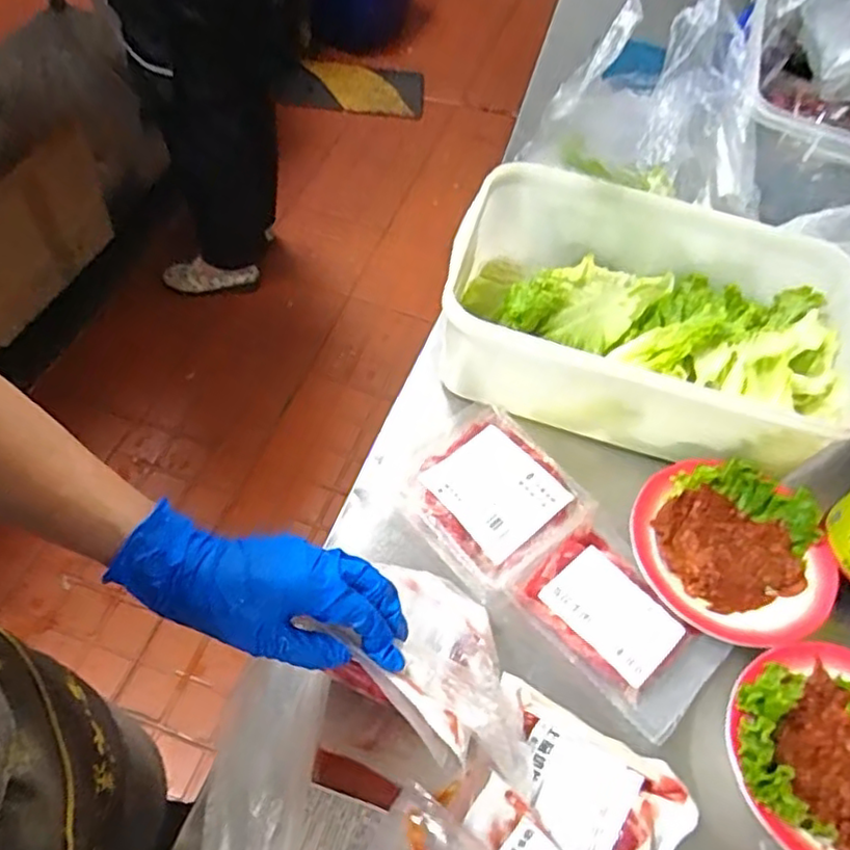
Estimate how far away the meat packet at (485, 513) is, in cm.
58.1
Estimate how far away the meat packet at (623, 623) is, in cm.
53.5
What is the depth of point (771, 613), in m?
0.544
